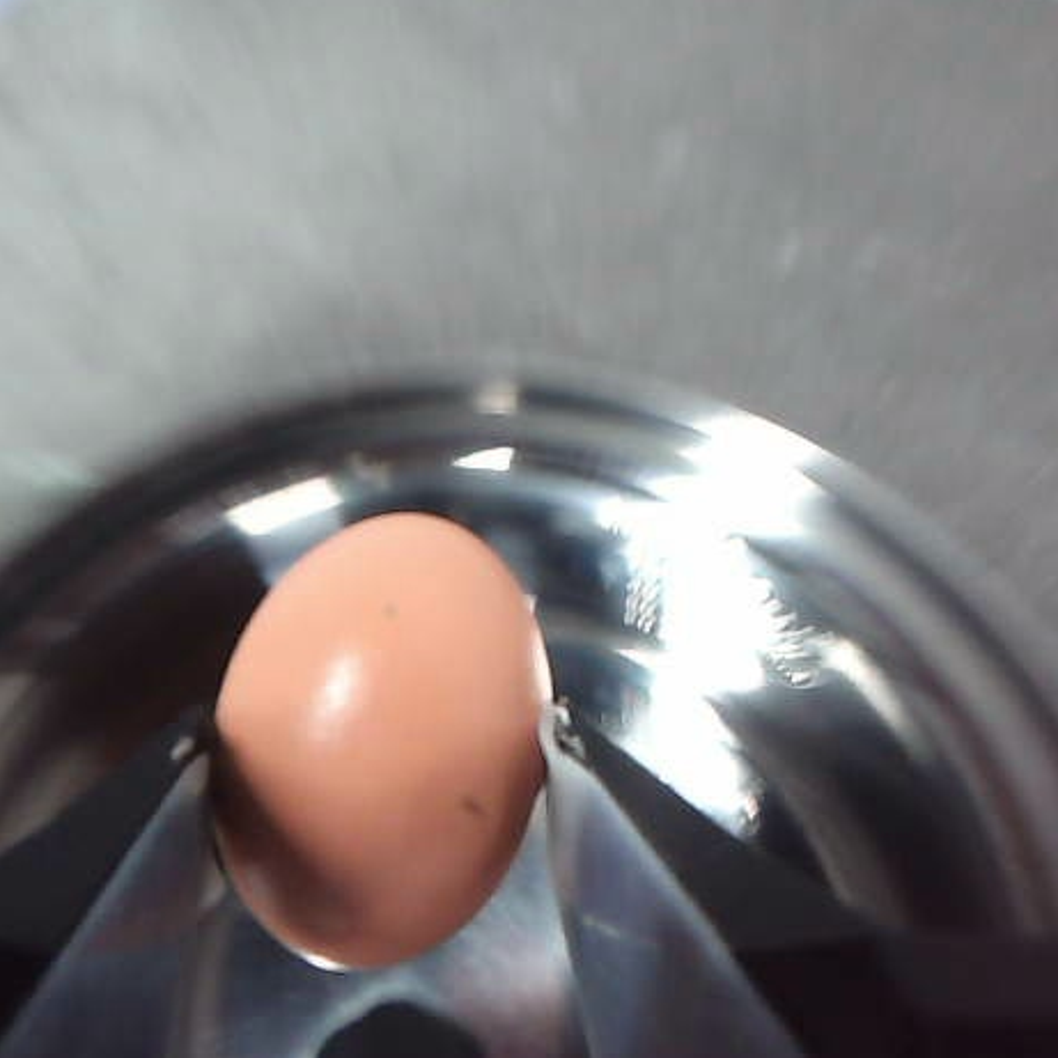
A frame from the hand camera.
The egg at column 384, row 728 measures 0.040 m across.
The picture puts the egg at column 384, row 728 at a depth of 0.113 m.
